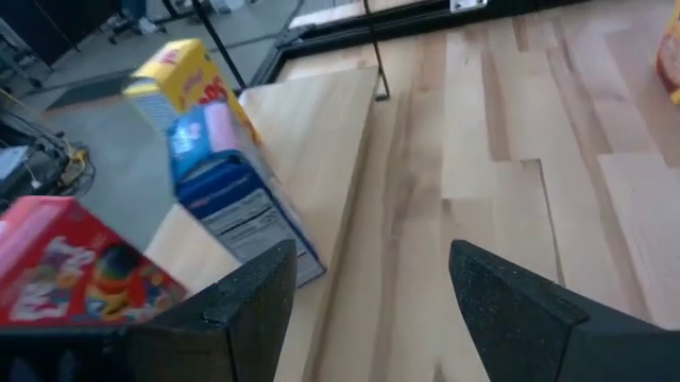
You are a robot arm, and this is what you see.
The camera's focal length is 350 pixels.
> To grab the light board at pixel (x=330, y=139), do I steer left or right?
Left
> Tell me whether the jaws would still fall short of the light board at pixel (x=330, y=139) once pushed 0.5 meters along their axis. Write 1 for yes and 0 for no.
0
